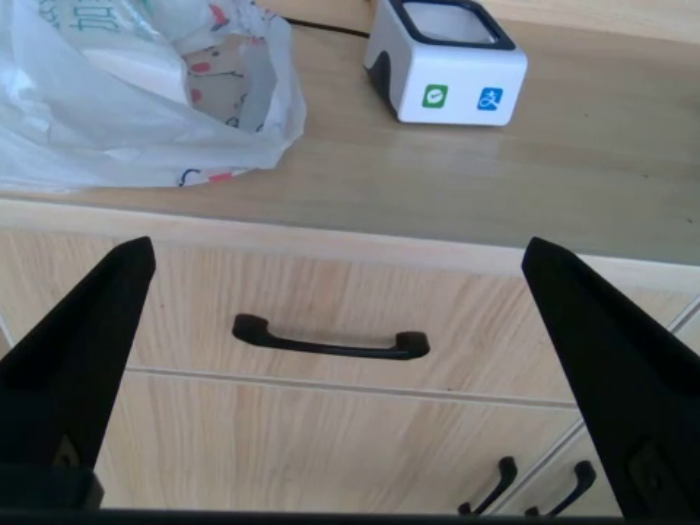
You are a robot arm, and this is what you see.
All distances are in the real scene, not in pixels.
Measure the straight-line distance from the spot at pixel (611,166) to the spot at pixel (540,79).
Roughly 16.3 cm
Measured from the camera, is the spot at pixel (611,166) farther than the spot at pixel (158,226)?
Yes
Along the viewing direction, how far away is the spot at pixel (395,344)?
Roughly 30.6 cm
